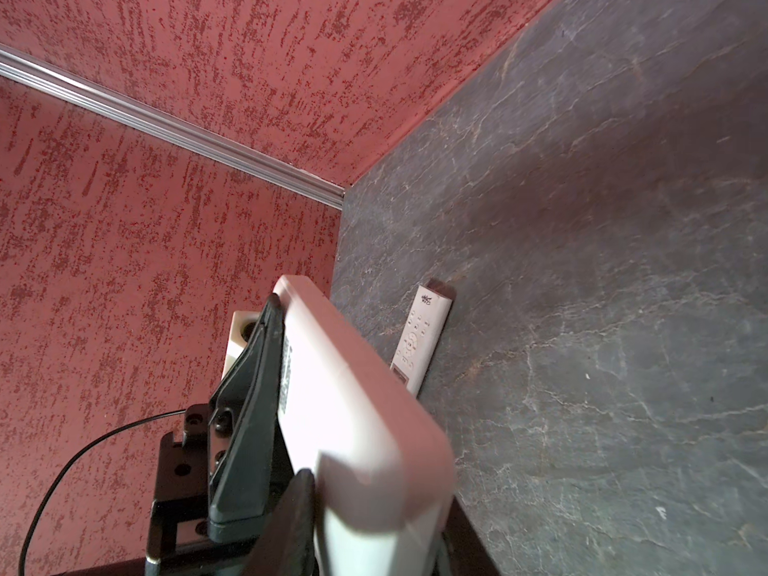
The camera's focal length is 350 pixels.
the remote control seen at 420,334 horizontal side vs hand: Right
the remote control seen at 420,334 z-depth: 40.2 centimetres
